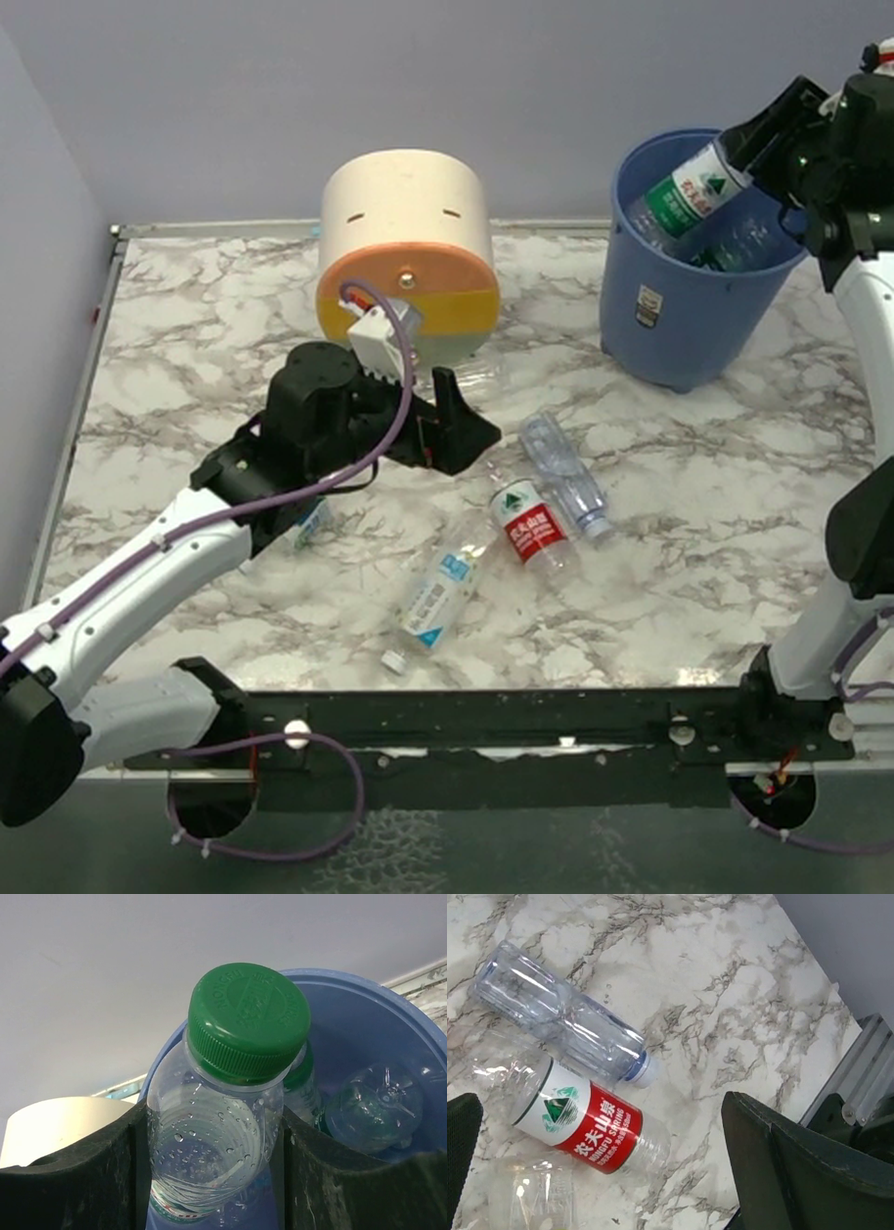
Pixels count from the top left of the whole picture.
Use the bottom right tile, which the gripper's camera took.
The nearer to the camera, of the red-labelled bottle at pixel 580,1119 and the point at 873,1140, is the red-labelled bottle at pixel 580,1119.
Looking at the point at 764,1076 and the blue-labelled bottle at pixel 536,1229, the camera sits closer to the blue-labelled bottle at pixel 536,1229.
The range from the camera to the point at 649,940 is 50 centimetres.
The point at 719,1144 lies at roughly 48 centimetres from the camera.
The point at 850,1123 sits 61 centimetres from the camera.
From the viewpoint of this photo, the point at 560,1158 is 31 centimetres away.
